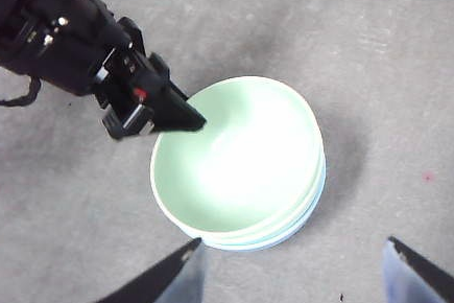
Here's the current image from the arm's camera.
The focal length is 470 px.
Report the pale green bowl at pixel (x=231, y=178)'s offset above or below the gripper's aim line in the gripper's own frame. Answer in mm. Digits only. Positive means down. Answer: 91
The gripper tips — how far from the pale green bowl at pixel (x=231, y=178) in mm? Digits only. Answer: 279
